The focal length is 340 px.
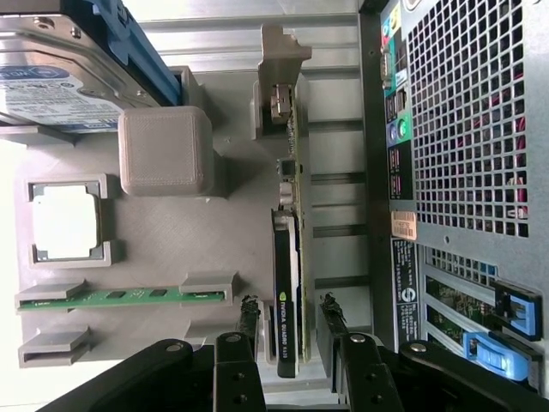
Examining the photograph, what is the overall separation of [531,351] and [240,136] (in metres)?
0.203

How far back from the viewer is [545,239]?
10.9 cm

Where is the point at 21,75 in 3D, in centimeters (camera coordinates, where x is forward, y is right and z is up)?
(13.5, -10.2, 5.4)

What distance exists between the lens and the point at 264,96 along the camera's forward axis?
0.611ft

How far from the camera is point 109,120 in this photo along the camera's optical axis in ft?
0.683

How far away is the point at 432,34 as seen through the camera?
0.171m

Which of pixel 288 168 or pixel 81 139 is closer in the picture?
pixel 288 168

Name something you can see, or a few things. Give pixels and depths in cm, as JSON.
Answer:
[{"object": "tray", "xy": [232, 224], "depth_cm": 25.1}, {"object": "computer case", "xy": [462, 130], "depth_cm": 15.2}, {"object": "gpu", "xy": [286, 252], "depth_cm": 17.6}, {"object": "raised grey block", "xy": [165, 149], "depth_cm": 10.9}]

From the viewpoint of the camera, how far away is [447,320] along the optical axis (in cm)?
20.8

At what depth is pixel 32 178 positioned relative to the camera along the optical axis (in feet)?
0.767

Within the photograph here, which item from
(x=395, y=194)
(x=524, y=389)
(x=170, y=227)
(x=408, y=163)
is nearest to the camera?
(x=524, y=389)

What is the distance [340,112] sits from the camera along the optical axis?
0.839 ft

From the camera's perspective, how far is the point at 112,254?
23.9 cm

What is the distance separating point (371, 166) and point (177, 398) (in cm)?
19.5

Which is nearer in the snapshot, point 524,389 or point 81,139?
point 524,389

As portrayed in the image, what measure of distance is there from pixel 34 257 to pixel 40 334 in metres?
0.059

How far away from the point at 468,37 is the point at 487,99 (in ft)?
0.103

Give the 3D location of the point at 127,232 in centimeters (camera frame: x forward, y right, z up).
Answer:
(24.7, -10.7, -1.6)
